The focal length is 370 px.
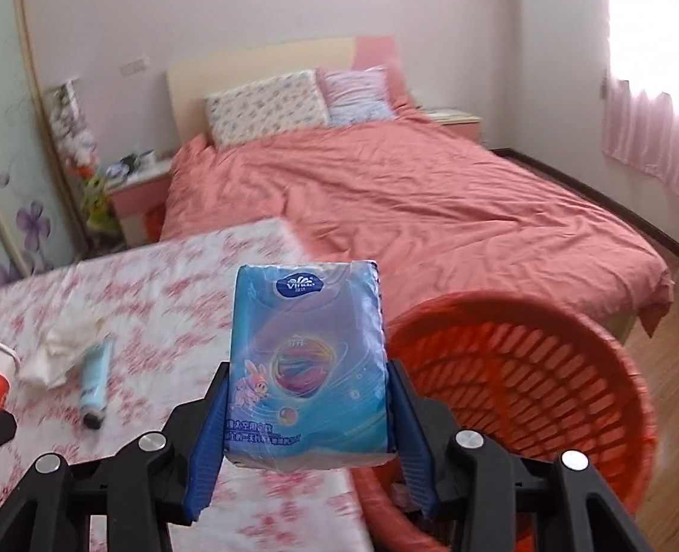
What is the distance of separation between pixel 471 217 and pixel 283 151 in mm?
1053

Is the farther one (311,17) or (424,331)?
(311,17)

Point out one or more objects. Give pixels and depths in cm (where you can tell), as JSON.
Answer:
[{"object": "basket", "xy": [522, 367], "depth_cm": 37.2}, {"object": "tissue pack", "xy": [307, 360], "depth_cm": 10.5}, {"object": "brown wooden floor", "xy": [673, 320]}, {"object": "pale wooden headboard", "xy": [253, 63], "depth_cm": 188.7}, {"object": "salmon-pink cover", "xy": [409, 194], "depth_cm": 120.5}]

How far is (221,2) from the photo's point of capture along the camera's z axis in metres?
1.676

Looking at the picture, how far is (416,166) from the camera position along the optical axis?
1.417m

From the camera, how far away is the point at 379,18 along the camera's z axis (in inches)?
79.22

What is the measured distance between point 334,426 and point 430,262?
0.763 m

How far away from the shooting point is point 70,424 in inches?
9.43

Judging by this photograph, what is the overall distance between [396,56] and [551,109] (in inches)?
48.68

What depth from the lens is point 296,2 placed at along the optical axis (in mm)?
1814

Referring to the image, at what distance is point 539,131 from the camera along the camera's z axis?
243.8cm

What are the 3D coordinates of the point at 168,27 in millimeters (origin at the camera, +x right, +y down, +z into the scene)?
(-983, -1495, 1655)

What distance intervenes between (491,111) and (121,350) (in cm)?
309.6

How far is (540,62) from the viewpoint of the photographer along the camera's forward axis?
2149 millimetres

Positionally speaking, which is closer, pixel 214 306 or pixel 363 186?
pixel 214 306

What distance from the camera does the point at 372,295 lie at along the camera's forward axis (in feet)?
0.385

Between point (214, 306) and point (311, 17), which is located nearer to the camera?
point (214, 306)

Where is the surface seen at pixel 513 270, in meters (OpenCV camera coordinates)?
(0.397, -0.013, 0.776)
